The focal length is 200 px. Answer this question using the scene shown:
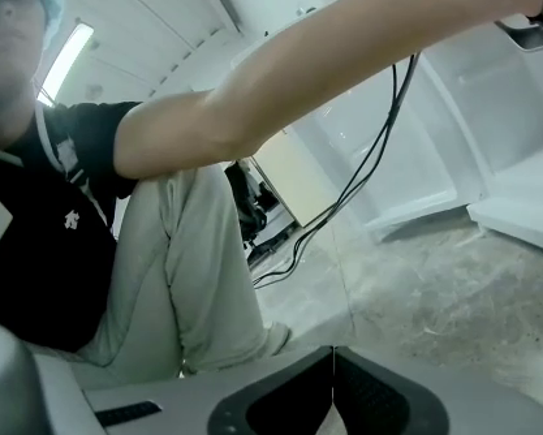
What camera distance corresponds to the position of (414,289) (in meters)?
0.237

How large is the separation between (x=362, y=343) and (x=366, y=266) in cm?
23.6

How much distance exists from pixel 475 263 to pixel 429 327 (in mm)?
121

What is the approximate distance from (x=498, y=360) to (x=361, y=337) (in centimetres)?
19.5

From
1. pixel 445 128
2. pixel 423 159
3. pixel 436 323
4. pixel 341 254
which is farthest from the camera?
pixel 341 254

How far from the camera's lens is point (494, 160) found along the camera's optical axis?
16.5 cm

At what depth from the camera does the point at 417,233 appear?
370mm

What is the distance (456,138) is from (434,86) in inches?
3.24

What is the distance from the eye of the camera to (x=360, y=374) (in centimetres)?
6.4

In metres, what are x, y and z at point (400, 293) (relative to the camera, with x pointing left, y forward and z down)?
(-0.207, 0.256, 0.122)

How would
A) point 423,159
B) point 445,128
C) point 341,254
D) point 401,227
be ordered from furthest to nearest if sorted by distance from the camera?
point 341,254 → point 401,227 → point 423,159 → point 445,128

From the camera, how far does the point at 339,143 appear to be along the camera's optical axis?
430 millimetres

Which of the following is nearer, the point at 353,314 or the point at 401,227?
the point at 353,314

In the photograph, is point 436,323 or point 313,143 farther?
point 313,143

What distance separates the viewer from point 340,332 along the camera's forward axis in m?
0.289

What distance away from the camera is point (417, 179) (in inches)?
12.20

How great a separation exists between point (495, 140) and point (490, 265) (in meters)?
0.180

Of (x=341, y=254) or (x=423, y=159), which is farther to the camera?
(x=341, y=254)

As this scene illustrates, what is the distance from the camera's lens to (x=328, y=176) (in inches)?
18.65

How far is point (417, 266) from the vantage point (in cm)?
27.9

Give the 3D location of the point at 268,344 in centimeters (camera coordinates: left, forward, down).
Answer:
(1.9, 38.2, 27.4)

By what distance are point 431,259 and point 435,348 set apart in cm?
18.1

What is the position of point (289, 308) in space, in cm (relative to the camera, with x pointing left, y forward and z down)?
(-4.7, 57.2, 28.0)
